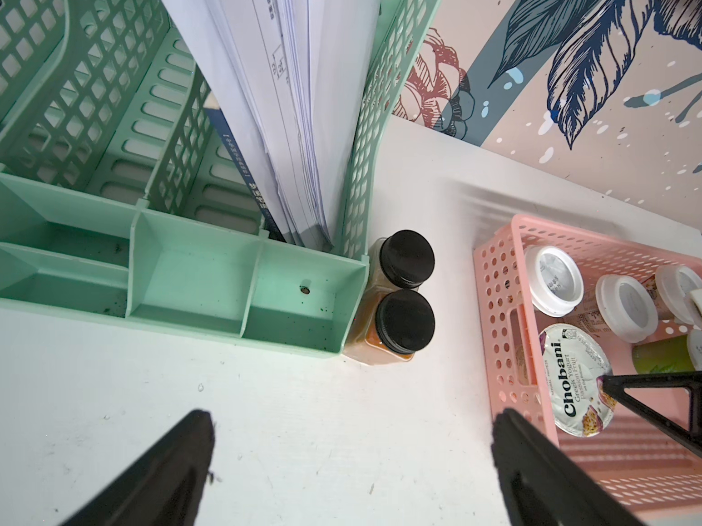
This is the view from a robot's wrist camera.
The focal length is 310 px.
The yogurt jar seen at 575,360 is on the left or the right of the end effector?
right
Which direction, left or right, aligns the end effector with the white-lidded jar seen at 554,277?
right
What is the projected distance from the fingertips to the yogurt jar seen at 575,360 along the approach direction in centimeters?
15.7
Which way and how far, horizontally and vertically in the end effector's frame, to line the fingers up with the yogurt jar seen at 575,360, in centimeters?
21.7 right, then 13.9 down
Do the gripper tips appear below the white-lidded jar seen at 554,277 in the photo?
yes
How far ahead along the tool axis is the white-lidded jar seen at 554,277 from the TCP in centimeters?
21.6
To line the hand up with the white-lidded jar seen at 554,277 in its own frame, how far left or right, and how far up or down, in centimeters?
21.5 right, then 8.7 down
